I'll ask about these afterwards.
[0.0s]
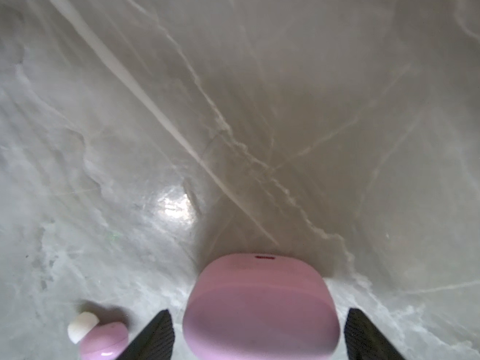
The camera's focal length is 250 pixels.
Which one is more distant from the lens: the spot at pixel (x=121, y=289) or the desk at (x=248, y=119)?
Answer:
The spot at pixel (x=121, y=289), by depth.
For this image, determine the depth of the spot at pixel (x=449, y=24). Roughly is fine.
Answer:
It's roughly 8 centimetres from the lens.
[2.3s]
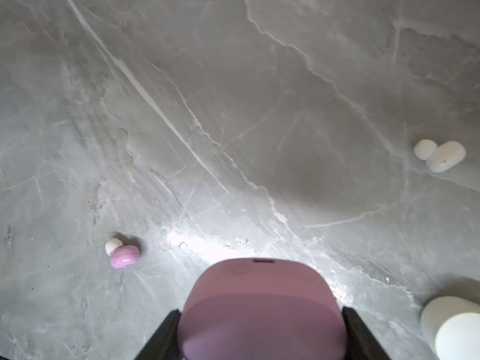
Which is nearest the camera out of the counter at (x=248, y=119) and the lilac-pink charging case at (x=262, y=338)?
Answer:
Should be the lilac-pink charging case.
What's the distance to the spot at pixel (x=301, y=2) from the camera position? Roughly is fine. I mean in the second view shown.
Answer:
Close to 16 centimetres.
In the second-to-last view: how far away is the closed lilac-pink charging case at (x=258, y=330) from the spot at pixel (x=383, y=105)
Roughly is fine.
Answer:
That's roughly 9 centimetres.
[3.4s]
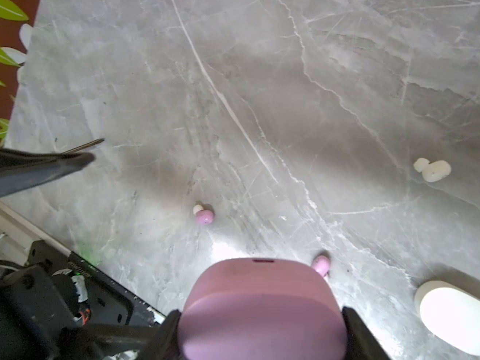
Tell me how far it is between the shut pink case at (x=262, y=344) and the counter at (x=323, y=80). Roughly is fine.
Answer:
My estimate is 24 centimetres.
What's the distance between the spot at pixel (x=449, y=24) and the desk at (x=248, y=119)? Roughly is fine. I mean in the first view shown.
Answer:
Approximately 7 centimetres.
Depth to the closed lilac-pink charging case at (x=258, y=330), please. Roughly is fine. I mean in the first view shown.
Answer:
Approximately 9 centimetres.
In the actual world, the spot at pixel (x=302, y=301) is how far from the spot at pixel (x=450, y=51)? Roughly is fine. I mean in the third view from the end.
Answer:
Approximately 10 centimetres.
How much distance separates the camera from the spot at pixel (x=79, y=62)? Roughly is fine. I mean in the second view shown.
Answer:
Its depth is about 19 centimetres.
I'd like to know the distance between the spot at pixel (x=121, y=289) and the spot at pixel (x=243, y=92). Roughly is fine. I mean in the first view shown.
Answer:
About 10 centimetres.
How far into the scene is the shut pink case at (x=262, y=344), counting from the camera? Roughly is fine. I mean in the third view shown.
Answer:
It's about 8 centimetres away.
